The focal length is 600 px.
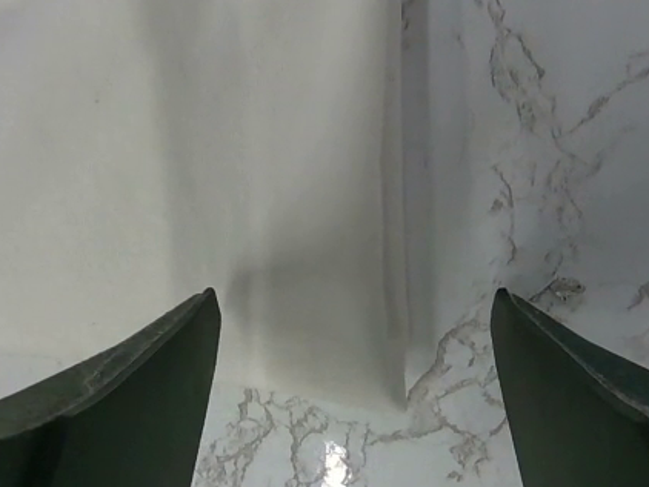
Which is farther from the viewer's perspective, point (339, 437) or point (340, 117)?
point (339, 437)

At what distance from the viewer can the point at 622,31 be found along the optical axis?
0.121 m

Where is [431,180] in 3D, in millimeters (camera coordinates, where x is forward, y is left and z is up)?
(147, -26, 16)

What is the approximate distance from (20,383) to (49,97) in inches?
4.24

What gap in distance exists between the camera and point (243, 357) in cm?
18.4

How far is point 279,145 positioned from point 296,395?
0.247ft

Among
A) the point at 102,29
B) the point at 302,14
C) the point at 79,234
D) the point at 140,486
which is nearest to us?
the point at 140,486

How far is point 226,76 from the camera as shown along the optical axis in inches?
6.19

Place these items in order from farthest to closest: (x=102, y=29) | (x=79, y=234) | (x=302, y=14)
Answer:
(x=79, y=234)
(x=102, y=29)
(x=302, y=14)

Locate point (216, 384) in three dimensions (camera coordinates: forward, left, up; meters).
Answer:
(0.192, 0.034, -0.044)

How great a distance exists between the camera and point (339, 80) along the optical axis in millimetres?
147

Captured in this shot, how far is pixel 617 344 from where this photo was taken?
0.468ft

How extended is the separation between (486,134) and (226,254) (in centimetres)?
8.1

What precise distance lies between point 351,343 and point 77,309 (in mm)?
95

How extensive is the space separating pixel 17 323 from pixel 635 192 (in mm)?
200

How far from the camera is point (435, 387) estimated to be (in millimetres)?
165

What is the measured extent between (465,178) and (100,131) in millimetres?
106

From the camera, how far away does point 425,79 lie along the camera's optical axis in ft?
0.457

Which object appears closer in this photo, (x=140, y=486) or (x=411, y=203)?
(x=140, y=486)

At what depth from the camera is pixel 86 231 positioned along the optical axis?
0.625 feet

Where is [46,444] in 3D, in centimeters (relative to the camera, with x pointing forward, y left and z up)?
(7.2, 3.2, -2.3)

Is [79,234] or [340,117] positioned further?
[79,234]

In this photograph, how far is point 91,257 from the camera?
19.3 centimetres
